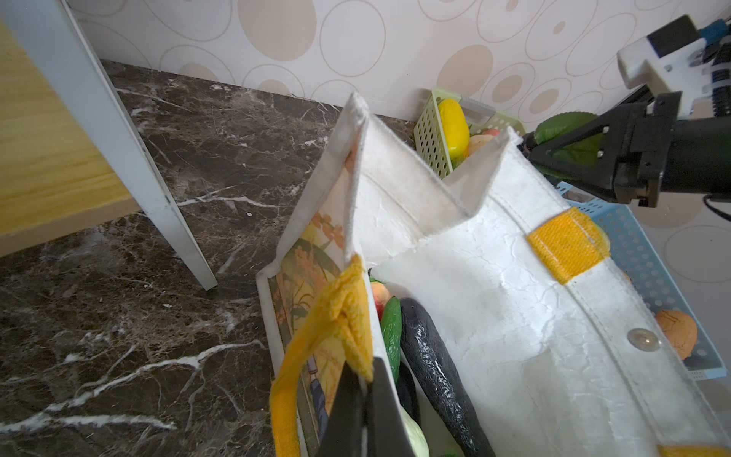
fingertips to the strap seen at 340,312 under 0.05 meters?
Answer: yes
